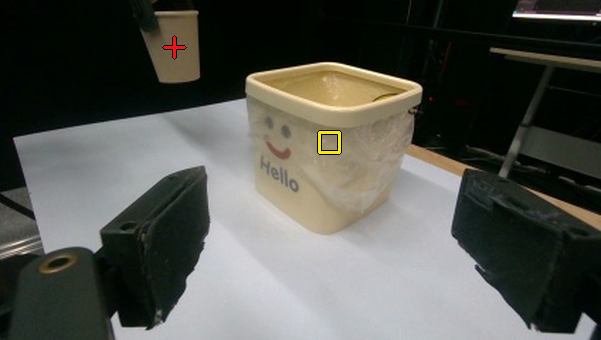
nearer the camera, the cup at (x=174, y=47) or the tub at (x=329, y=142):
the tub
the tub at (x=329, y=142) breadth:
17.9 cm
